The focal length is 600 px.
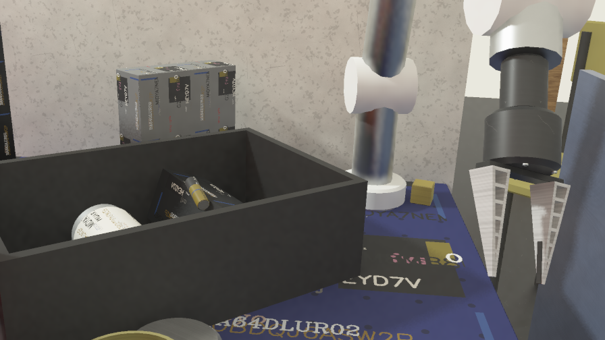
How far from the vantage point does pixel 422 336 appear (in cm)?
59.8

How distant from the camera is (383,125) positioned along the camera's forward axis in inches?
34.62

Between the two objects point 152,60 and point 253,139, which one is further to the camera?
point 152,60

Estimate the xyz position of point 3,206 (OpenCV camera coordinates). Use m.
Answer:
(-0.345, 0.042, 0.690)

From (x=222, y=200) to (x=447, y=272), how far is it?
0.937 feet

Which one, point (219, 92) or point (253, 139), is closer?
point (253, 139)

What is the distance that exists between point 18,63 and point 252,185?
0.485 metres

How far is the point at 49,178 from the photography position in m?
0.712

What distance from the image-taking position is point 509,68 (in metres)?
0.536

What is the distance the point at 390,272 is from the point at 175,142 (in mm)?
327

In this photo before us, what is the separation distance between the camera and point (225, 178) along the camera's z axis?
0.858m

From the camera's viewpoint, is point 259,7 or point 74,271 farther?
point 259,7

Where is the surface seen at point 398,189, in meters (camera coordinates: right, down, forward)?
(0.144, 0.029, 0.904)

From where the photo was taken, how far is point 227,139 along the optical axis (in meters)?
0.842

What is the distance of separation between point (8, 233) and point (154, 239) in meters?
0.272

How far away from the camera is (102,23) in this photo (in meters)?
0.988

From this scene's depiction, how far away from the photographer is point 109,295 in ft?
1.717

